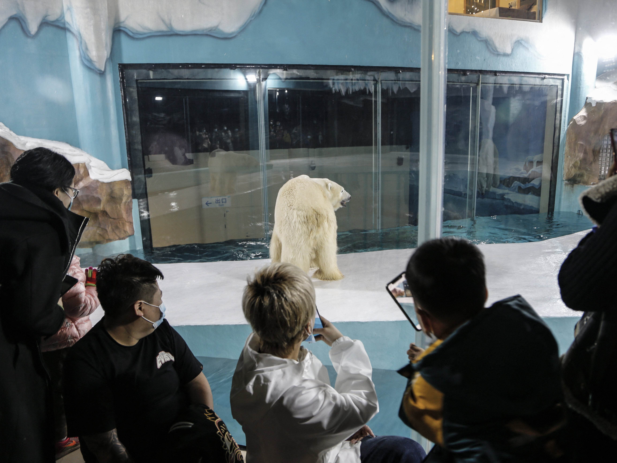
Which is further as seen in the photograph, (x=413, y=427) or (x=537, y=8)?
(x=537, y=8)

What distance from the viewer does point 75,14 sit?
139 inches

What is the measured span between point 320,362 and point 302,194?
1883mm

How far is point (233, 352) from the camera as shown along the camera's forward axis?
2755 millimetres

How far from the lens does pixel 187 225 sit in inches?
166

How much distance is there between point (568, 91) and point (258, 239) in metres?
2.96

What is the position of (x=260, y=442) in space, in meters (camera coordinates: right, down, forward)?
(-0.11, 0.48, 0.95)

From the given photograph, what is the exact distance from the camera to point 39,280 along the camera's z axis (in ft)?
3.86

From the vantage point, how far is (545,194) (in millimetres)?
3176

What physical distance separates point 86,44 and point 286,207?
7.30 ft

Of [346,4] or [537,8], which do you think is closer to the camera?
[537,8]

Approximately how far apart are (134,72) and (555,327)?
149 inches

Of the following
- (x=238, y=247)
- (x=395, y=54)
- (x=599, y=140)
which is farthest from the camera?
(x=238, y=247)

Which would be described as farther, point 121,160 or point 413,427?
point 121,160

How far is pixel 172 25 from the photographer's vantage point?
3768 mm

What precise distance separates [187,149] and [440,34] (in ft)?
10.8

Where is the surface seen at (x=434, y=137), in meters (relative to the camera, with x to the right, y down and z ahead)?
(0.42, -0.31, 1.39)

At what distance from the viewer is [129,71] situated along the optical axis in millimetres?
3695

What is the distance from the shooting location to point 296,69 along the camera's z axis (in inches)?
148

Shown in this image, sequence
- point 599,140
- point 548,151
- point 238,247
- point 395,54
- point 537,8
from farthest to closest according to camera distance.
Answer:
point 238,247 → point 395,54 → point 548,151 → point 537,8 → point 599,140

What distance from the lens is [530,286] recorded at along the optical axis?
10.0 ft

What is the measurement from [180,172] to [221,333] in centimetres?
210

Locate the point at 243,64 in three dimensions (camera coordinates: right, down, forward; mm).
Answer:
(-586, -1503, 3809)
